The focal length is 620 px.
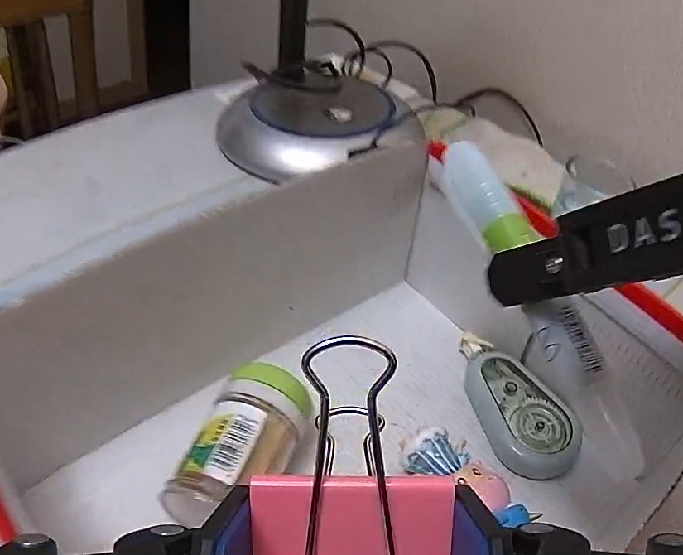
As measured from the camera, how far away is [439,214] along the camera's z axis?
1.187ft

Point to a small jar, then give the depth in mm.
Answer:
[238, 442], 261 mm

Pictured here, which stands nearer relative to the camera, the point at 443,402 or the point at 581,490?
the point at 581,490

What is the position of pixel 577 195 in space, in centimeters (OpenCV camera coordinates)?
(15.9, -5.8, 39.9)

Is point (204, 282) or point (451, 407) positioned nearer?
point (204, 282)

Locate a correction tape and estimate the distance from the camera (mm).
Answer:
(524, 413), 322 mm

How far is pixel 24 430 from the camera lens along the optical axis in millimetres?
253

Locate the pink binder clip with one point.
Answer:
[350,538]

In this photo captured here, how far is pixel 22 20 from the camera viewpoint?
897 mm

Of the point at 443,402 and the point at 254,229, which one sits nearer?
the point at 254,229

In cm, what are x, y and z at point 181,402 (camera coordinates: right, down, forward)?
(-8.7, 6.6, 32.4)

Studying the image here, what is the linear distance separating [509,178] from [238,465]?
1.141ft

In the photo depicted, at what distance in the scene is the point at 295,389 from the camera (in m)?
0.29

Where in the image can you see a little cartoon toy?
(441,463)

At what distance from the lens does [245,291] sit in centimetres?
31.5

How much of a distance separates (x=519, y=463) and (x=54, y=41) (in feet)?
6.71

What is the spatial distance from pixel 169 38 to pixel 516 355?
268.6cm

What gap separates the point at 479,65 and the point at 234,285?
46.0 cm

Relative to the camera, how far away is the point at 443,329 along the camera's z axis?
0.38 meters

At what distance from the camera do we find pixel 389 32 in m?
0.72

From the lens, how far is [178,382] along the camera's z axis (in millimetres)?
315
